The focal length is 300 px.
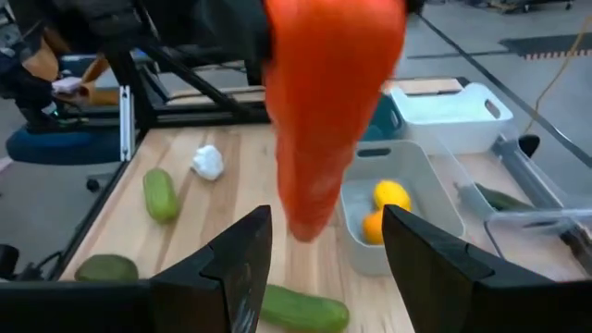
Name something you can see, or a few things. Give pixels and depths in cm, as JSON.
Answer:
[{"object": "carrot", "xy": [330, 102], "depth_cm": 8.2}]

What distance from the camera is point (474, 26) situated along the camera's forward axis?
3.760 metres

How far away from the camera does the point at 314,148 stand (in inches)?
3.68

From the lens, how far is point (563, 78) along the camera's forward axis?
2.650 m

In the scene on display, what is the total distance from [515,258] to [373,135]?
0.310 m

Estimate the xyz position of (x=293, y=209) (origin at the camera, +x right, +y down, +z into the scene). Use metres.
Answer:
(-0.002, 0.016, 0.117)

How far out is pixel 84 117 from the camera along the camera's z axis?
72.4 cm

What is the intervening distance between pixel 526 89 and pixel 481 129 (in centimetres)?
265.8

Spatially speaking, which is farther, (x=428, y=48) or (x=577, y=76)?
(x=428, y=48)

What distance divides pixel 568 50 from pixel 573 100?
1163 millimetres

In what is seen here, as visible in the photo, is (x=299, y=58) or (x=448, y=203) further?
(x=448, y=203)

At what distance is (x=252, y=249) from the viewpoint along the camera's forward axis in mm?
75

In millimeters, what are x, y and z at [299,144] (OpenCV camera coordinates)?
(0, -7, 93)

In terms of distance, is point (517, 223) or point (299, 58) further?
point (517, 223)

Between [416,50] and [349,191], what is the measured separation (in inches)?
128.50

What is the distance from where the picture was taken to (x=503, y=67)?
2891 mm

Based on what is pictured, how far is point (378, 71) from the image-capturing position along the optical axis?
0.258 ft

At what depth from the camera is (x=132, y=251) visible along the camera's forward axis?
45.0cm
